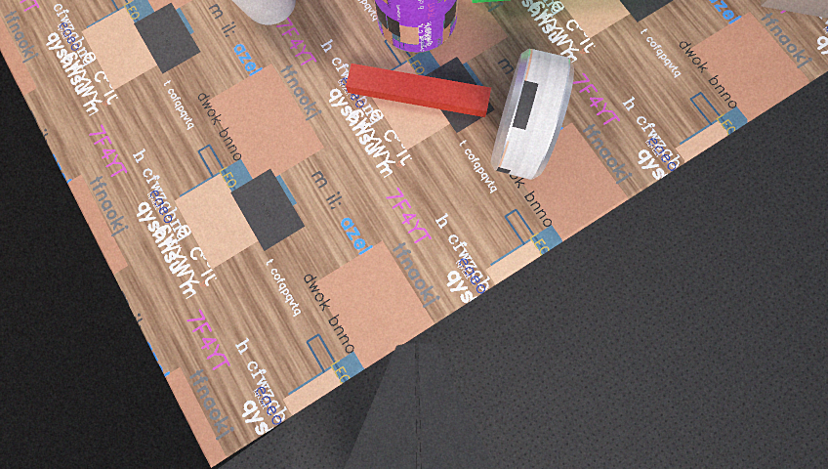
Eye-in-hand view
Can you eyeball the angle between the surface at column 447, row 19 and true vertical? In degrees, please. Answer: 0°
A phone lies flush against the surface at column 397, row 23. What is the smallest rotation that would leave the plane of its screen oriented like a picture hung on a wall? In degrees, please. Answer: 0°
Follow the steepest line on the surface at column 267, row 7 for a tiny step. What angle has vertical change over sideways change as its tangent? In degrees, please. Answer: 81°
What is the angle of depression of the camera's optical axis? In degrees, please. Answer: 80°
